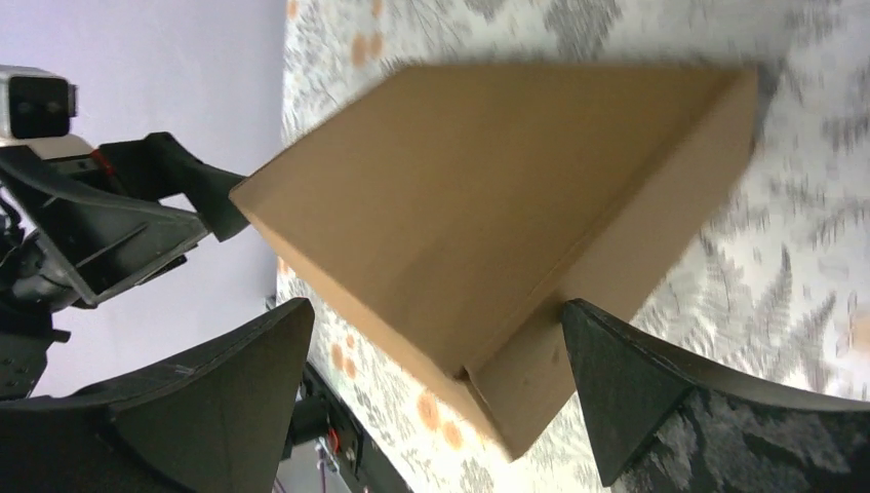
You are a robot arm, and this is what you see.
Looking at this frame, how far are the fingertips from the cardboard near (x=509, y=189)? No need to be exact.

Roughly 66 millimetres.

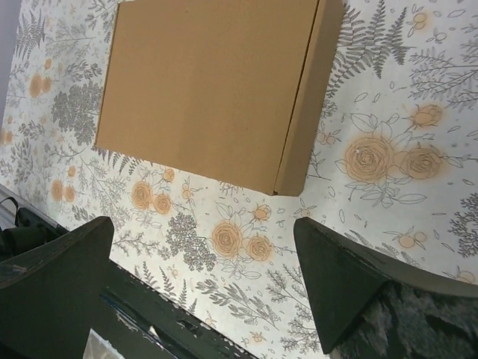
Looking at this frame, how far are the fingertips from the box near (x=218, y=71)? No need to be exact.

Roughly 203 millimetres.

